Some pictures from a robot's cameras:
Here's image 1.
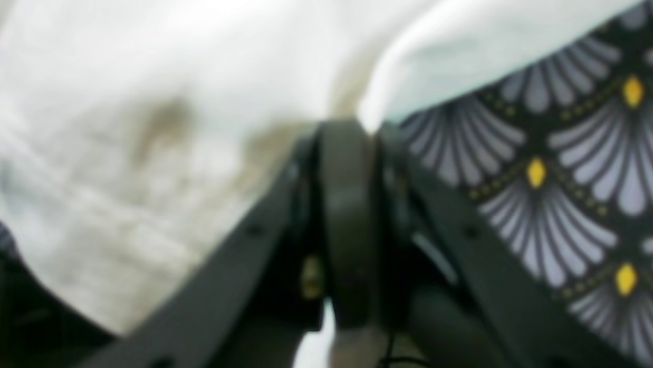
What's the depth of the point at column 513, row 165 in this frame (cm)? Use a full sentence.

From the lens, the point at column 513, row 165 is about 10.7 centimeters away.

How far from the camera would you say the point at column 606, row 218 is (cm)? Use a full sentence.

Looking through the camera, the point at column 606, row 218 is about 10.0 centimeters away.

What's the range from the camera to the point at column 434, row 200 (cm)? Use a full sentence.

The point at column 434, row 200 appears at a camera distance of 8.8 centimeters.

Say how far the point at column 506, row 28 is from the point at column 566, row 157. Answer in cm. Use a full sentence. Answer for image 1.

The distance of the point at column 506, row 28 from the point at column 566, row 157 is about 3.0 centimeters.

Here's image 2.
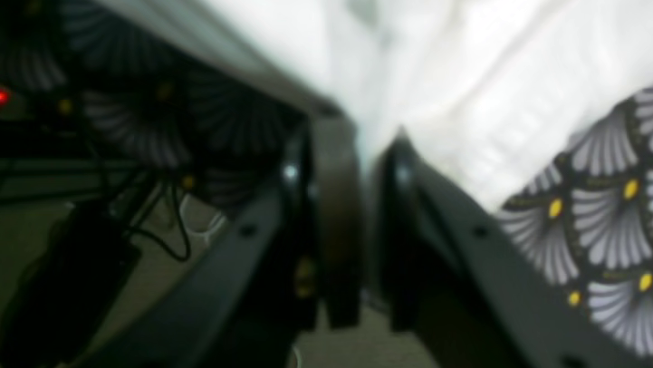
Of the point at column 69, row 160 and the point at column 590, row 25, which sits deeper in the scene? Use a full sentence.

Looking at the point at column 69, row 160 and the point at column 590, row 25, the one further back is the point at column 69, row 160.

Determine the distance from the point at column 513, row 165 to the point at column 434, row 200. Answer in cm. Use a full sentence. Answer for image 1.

The distance from the point at column 513, row 165 to the point at column 434, row 200 is 3.0 centimeters.

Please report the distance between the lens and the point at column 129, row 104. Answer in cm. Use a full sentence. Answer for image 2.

The distance from the camera to the point at column 129, row 104 is 14.0 centimeters.

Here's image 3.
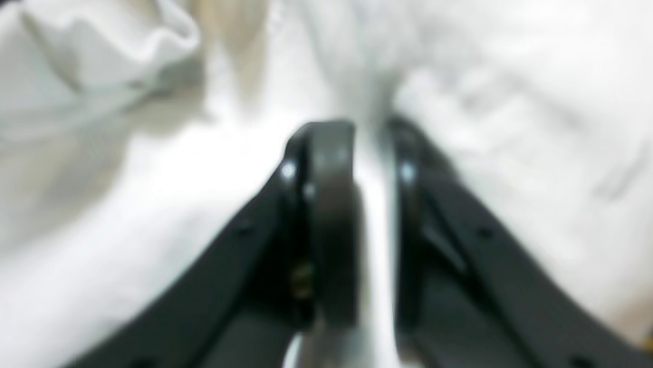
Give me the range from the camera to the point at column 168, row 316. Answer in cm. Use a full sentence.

By my estimate, the point at column 168, row 316 is 6.8 centimeters from the camera.

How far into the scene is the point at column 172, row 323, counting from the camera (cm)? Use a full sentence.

Along the camera's viewing axis, the point at column 172, row 323 is 6.7 centimeters out.

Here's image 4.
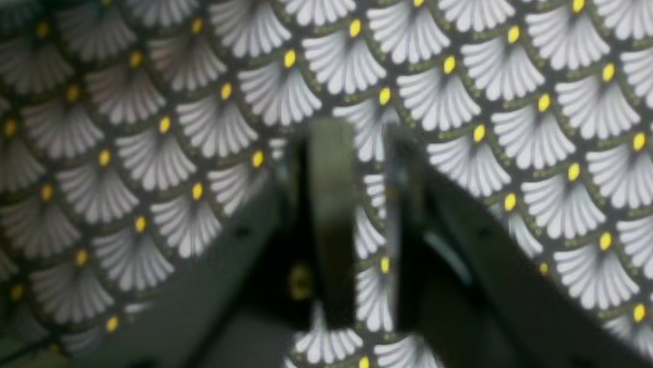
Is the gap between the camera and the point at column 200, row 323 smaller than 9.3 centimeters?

Yes

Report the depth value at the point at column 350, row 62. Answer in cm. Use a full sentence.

The distance from the camera to the point at column 350, row 62 comes out to 19.1 centimeters.

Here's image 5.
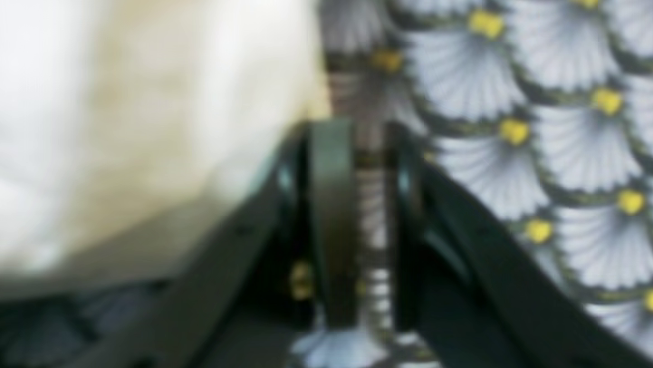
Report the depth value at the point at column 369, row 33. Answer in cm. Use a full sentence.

From the lens, the point at column 369, row 33 is about 13.3 centimeters away.

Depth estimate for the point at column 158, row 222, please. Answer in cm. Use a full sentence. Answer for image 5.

The z-distance from the camera to the point at column 158, row 222 is 13.2 centimeters.

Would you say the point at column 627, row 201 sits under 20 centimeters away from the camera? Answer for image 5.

Yes

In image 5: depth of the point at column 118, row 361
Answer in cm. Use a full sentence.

The camera sees the point at column 118, row 361 at a depth of 6.0 centimeters.

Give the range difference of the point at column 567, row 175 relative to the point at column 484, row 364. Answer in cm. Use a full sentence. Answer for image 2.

Depth-wise, the point at column 567, row 175 exceeds the point at column 484, row 364 by 7.9 centimeters.

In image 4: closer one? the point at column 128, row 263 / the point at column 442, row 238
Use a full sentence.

Of the point at column 128, row 263 and the point at column 442, row 238, the camera is closer to the point at column 442, row 238.

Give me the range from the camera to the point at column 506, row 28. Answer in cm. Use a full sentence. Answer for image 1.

The distance from the camera to the point at column 506, row 28 comes out to 9.9 centimeters.

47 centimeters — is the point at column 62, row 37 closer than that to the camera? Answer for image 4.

Yes

